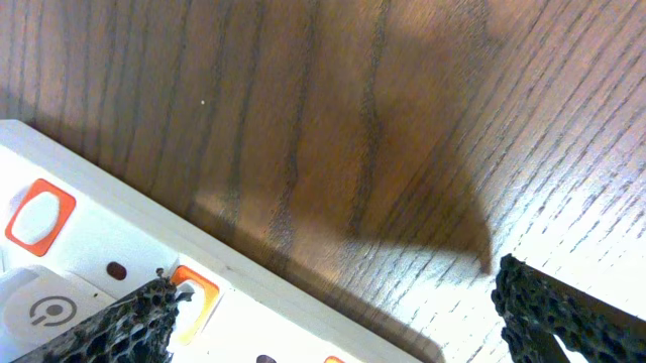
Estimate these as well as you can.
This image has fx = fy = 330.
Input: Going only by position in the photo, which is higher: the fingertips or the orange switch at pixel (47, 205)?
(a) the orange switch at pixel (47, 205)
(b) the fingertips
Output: (a)
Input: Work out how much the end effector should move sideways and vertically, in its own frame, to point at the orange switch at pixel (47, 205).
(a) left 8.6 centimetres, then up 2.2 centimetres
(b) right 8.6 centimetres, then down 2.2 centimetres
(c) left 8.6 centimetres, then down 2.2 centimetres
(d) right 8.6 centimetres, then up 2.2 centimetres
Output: (a)
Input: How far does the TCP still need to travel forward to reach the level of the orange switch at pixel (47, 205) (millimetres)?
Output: 17 millimetres
